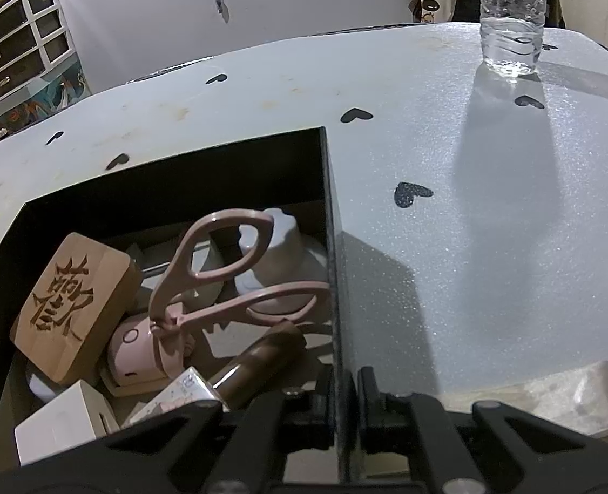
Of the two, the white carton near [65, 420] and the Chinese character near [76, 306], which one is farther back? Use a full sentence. Of the white carton near [65, 420] and the Chinese character near [76, 306], the more remote from the camera is the Chinese character.
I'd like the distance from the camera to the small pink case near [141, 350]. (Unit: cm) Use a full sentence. The distance between the lens and the small pink case near [141, 350] is 17 cm.
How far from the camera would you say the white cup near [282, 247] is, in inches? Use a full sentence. The white cup near [282, 247] is at a depth of 7 in.
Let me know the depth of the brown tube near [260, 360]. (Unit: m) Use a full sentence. The distance between the lens and the brown tube near [260, 360] is 0.16 m.
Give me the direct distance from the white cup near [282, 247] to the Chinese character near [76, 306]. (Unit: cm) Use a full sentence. The distance separating the white cup near [282, 247] and the Chinese character near [76, 306] is roughly 11 cm.
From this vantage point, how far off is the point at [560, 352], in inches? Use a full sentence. The estimated depth of the point at [560, 352] from the camera is 6 in.
